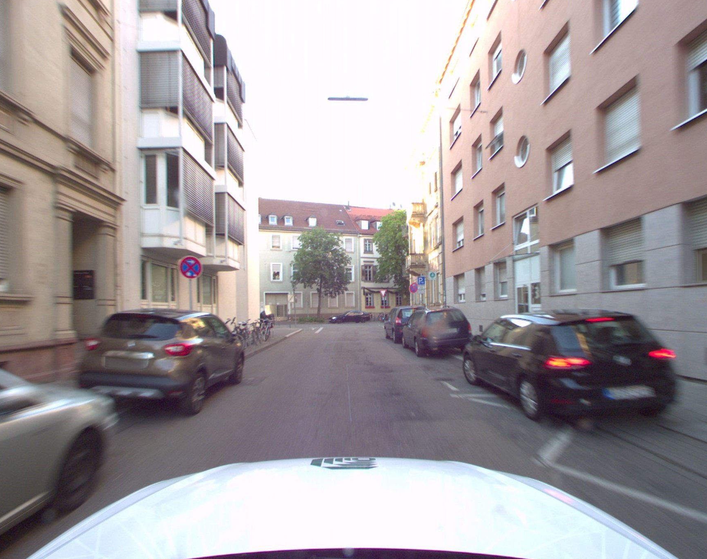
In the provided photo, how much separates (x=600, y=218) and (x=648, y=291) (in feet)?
7.02

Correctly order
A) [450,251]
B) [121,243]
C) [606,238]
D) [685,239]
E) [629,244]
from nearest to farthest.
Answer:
[685,239], [629,244], [606,238], [121,243], [450,251]

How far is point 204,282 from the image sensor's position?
56.3ft

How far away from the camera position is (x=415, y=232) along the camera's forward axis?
32.9 metres

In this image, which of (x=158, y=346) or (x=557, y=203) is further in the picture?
(x=557, y=203)

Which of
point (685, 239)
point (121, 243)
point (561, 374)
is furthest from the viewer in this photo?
point (121, 243)

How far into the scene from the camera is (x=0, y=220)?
6.96 metres

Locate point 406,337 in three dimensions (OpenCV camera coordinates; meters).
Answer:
(1.95, 2.15, 14.80)

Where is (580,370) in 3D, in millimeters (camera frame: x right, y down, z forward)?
(2736, 1096, 4868)

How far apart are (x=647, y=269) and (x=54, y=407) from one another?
9416 mm

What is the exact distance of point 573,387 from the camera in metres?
4.81

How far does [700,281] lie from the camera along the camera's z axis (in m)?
6.72

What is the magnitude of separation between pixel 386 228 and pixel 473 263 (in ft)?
115

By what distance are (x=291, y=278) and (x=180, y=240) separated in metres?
40.9

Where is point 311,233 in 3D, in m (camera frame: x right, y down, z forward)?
(-5.14, -5.25, 47.34)

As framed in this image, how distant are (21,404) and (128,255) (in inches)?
375

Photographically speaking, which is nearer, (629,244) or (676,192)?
(676,192)

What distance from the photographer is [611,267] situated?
9.32 meters

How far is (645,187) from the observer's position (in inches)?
315

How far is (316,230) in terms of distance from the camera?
159ft

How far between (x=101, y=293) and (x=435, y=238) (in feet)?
66.7

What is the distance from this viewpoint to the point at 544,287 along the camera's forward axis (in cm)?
1181

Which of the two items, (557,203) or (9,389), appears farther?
(557,203)
